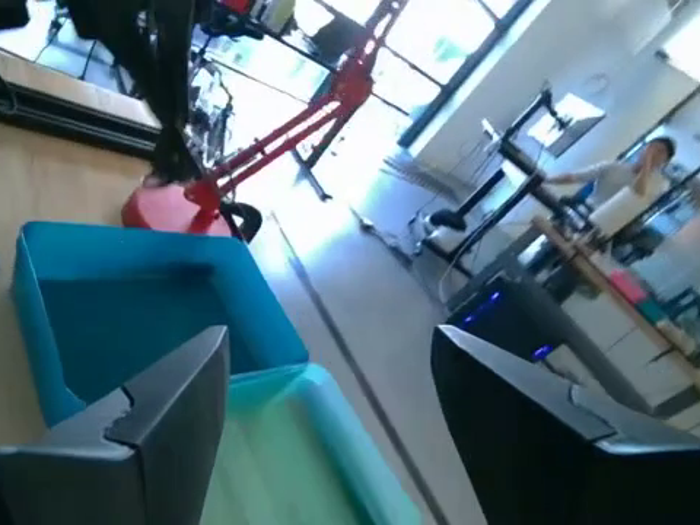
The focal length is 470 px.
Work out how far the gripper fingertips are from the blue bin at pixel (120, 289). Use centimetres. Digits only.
44.6
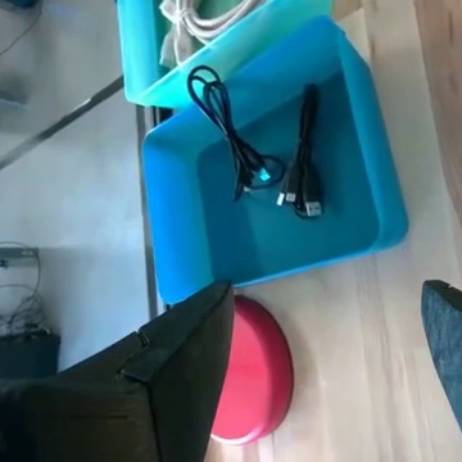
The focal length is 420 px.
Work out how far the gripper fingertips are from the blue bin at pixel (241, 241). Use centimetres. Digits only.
34.2
